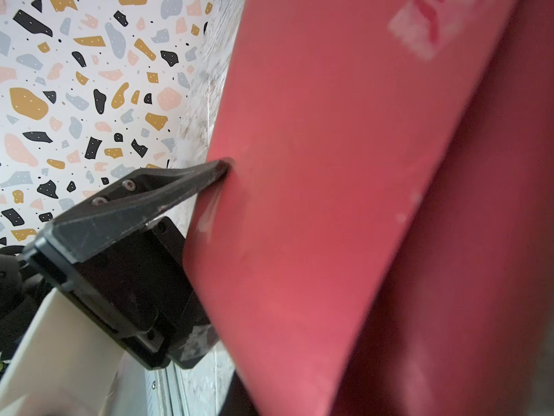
Q1. How much more distant from the viewpoint is pixel (x=185, y=376) than pixel (x=79, y=219)? Answer in cm.
A1. 17.7 centimeters.

Q2. Where along the depth axis is pixel (x=40, y=65), counting from the camera? Answer in cm.
A2. 45.3 centimeters.

Q3. What depth would a depth sensor at the camera report for pixel (x=182, y=244)? Answer in cm.
A3. 16.6 centimeters.

